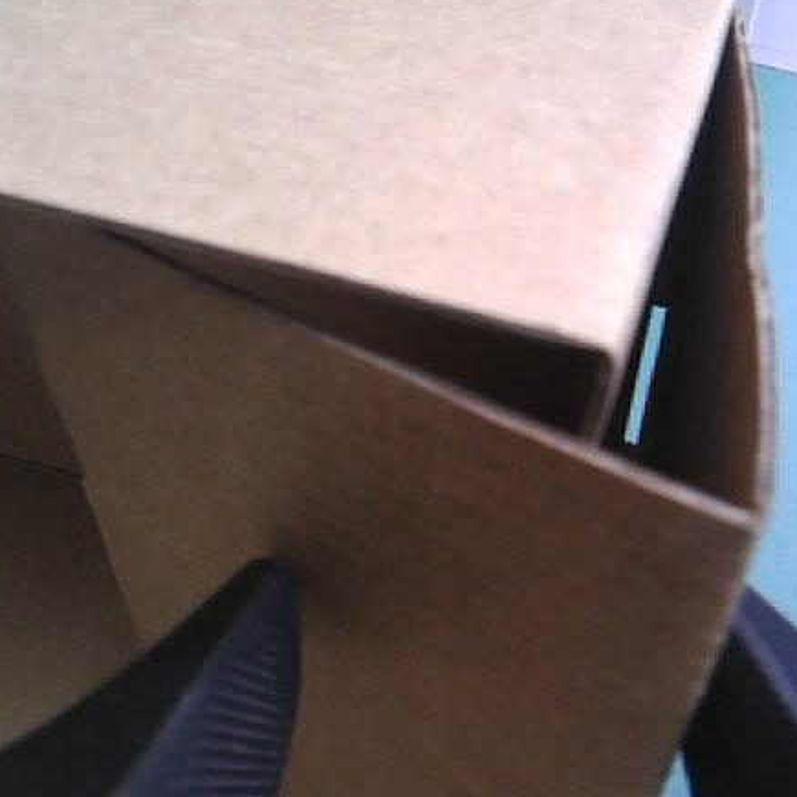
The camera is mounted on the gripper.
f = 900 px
- fingertip centering move for the brown box near <191, 389>: Left by 3.7 cm and up by 3.3 cm.
